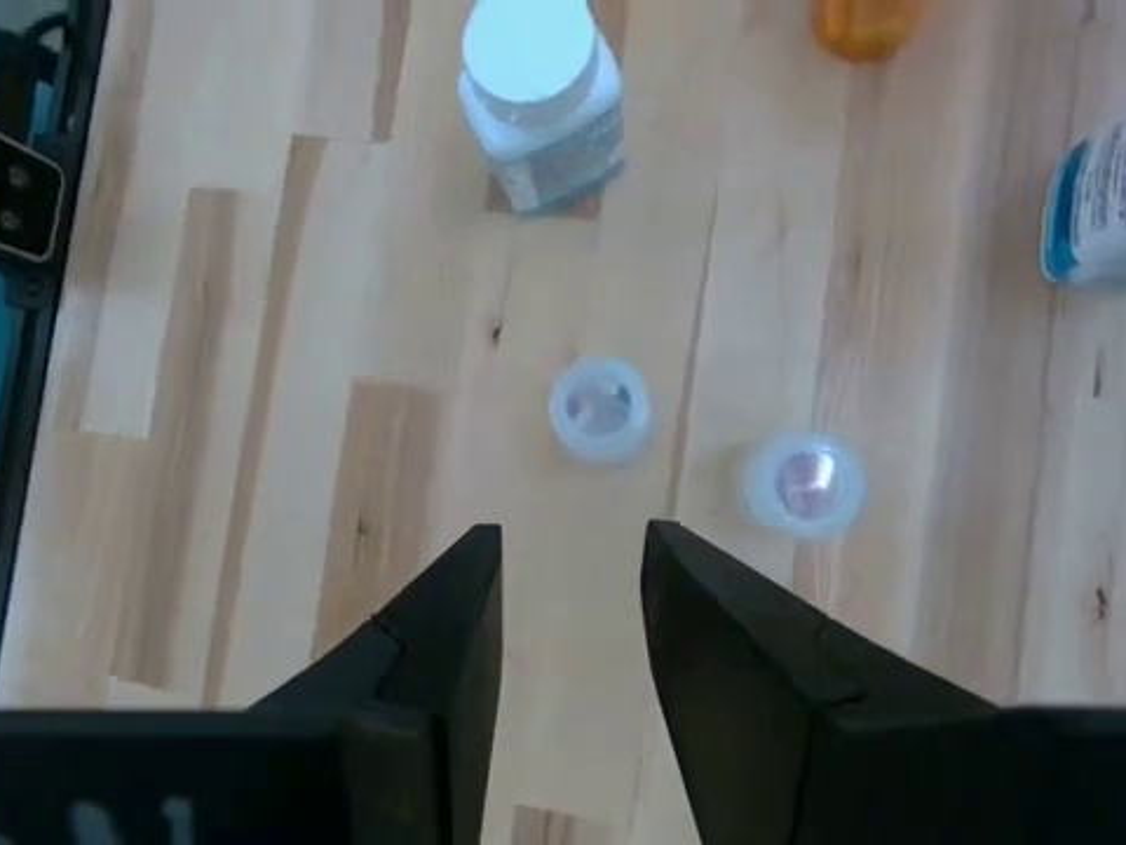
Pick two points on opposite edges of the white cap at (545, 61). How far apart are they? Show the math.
Actual size ≈ 3.8 cm
Opposite edges: (463, 61), (597, 61)
Size in pixels = 597 - 463 = 134 px
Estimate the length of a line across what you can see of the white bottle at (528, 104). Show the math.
Actual size ≈ 4.9 cm
Opposite edges: (466, 108), (621, 100)
Size in pixels = sqrt((621 - 466)^2 + (108 - 100)^2) = 155 px
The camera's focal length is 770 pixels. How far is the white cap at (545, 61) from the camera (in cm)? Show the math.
Distance = focal length * actual size / size in pixels = 770 * 3.8 / 134 = 21.8 cm
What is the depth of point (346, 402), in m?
0.308
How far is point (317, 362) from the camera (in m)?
0.312
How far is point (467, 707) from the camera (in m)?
0.071
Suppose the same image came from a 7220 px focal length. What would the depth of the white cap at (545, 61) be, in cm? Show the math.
Distance = focal length * actual size / size in pixels = 7220 * 3.8 / 134 = 204.7 cm
